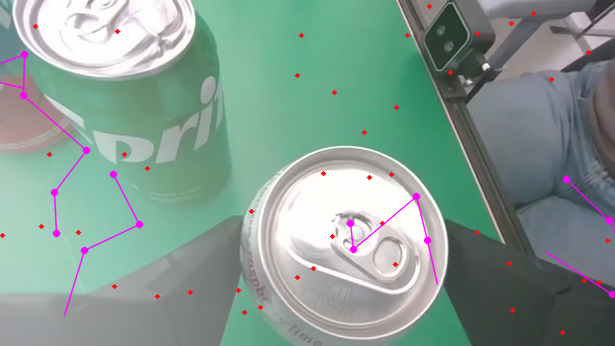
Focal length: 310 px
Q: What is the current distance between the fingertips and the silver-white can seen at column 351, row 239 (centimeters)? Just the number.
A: 2.4
